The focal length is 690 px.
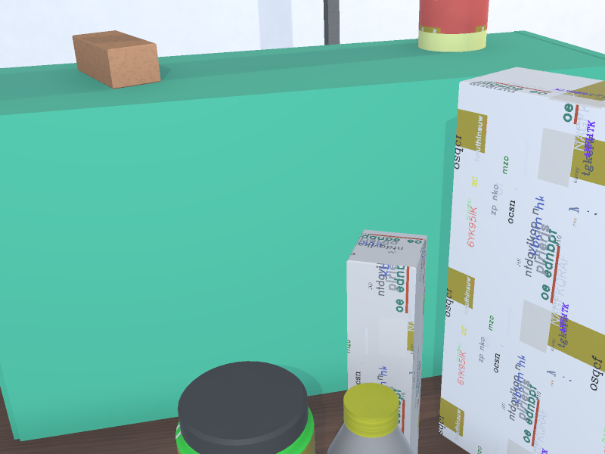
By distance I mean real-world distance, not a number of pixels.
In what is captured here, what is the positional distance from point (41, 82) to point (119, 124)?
0.116m

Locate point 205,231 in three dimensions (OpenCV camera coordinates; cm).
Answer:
(-7.1, 0.3, 50.6)

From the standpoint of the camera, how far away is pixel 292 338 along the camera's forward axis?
0.559 meters

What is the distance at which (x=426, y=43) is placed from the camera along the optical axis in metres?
0.600

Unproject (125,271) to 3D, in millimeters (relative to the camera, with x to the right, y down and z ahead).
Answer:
(-130, 33, 506)

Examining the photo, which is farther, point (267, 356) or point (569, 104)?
point (267, 356)

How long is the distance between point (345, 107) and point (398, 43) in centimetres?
17.8

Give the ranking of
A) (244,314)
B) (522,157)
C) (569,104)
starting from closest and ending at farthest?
(569,104) < (522,157) < (244,314)

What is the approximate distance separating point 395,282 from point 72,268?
0.247m

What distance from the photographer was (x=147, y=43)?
50.9cm

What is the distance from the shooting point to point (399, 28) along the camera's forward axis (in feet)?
9.074

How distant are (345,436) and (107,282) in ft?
0.735

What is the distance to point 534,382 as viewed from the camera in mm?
447

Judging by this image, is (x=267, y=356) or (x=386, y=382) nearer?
(x=386, y=382)

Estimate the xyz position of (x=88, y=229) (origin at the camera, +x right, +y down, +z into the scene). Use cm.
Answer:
(-15.2, 0.2, 48.8)

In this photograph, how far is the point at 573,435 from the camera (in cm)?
43.5

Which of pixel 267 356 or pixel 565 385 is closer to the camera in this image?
pixel 565 385

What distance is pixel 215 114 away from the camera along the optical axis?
473 mm

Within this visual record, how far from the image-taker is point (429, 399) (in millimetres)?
577

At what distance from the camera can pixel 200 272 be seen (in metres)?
0.519

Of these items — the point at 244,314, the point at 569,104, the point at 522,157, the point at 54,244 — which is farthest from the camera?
the point at 244,314

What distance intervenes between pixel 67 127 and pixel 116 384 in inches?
8.24

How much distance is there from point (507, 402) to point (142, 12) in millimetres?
2375
